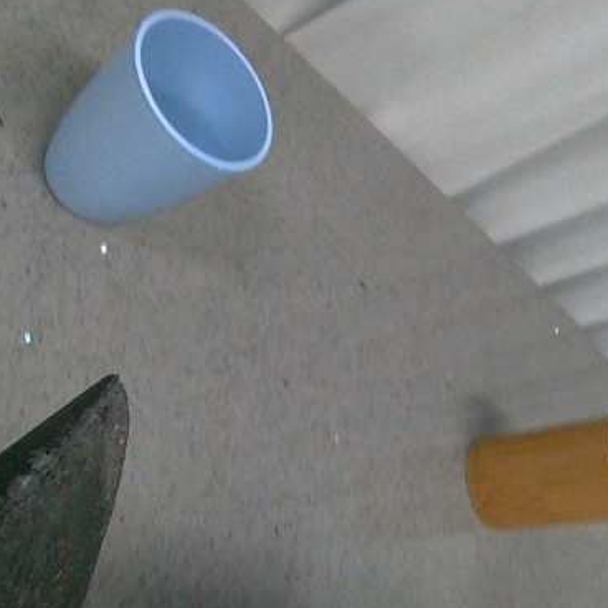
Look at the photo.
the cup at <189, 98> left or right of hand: left
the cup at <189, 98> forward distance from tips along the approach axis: 27 centimeters
